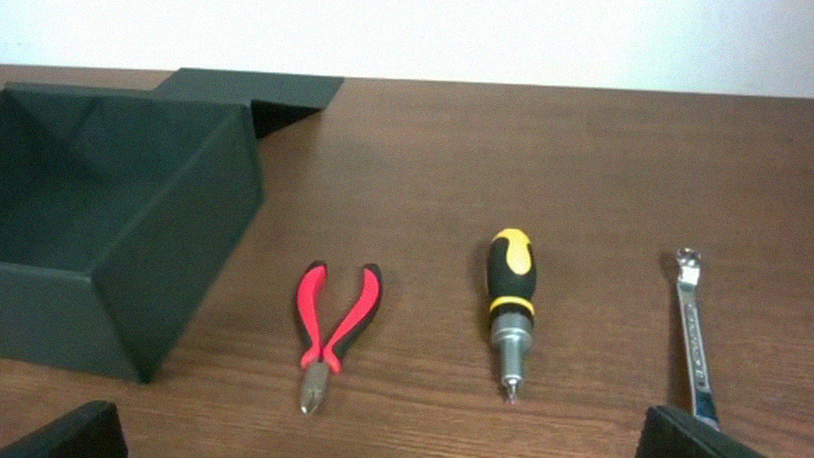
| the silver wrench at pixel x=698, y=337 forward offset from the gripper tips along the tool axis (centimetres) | 18.3 |
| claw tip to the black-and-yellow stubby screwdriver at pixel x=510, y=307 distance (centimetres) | 21.6 |
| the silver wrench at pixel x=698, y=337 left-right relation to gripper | right |
